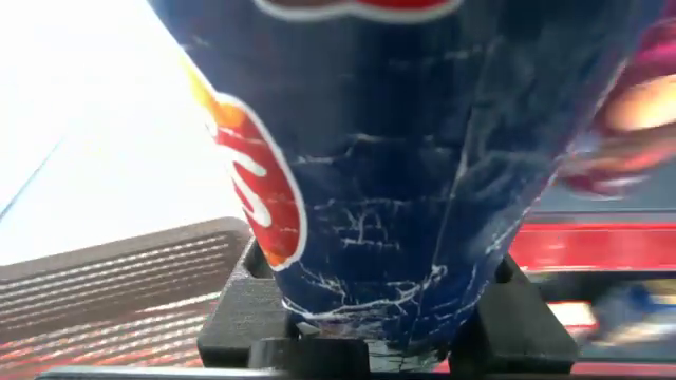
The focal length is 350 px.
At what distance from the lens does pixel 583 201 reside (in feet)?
0.755

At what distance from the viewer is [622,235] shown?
22.3cm

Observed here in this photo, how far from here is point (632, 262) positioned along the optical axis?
0.235 metres

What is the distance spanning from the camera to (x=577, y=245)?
227mm

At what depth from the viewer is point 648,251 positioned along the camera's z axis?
0.752ft

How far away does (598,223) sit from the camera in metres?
0.223

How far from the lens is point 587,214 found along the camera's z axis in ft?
0.741

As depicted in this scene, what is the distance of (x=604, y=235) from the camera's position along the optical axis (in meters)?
0.223
